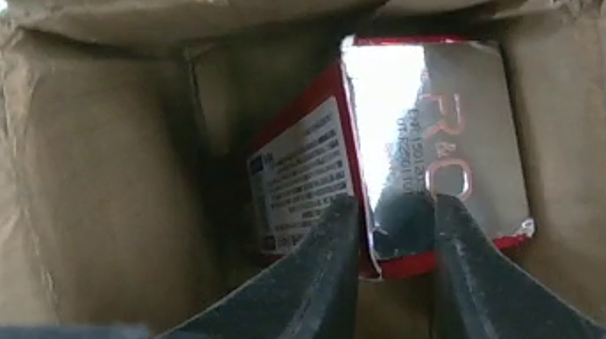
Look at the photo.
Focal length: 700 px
Q1. Were the box at 405,122 exchanged with an item placed at the very middle of the picture, in which direction, left or right, would the box at 405,122 be carried?
A1. left

Q2. If the two vertical halves of the frame changed places, would the part of the box at 405,122 be found to the left of the centre line?
A2. yes

